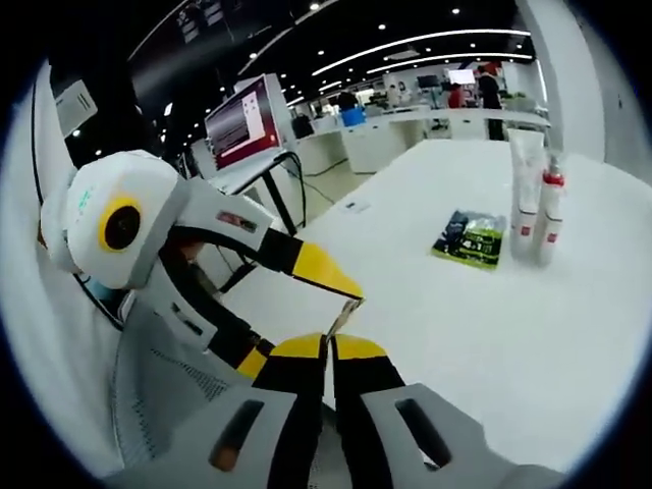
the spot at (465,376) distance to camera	6.1in
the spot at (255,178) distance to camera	17.9in
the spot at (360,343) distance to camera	3.8in
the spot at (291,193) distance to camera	81.4in
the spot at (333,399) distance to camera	7.3in
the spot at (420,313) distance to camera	9.6in
